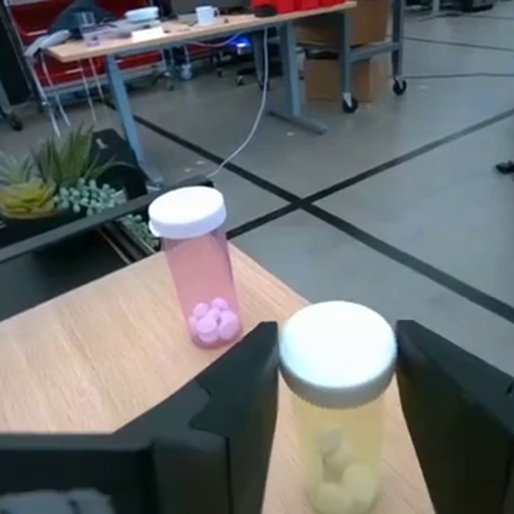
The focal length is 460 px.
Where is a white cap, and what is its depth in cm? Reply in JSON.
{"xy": [337, 340], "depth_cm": 10.1}
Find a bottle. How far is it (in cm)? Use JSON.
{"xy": [189, 209], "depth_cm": 15.9}
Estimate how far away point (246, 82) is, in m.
4.372
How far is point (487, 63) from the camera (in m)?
4.117
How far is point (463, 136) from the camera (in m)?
2.913
